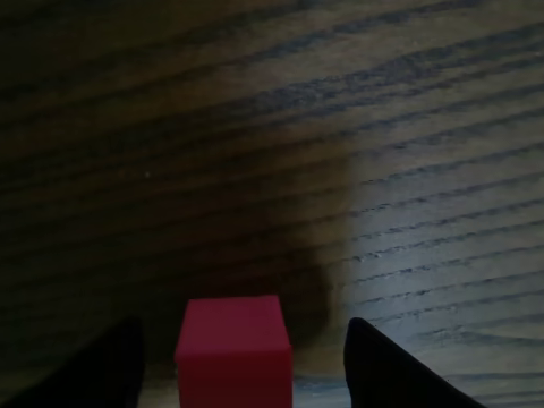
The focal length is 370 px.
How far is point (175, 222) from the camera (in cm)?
9.9
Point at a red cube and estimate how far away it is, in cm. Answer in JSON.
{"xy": [234, 346], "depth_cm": 7.7}
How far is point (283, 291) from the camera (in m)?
0.10
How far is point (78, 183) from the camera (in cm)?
9.6
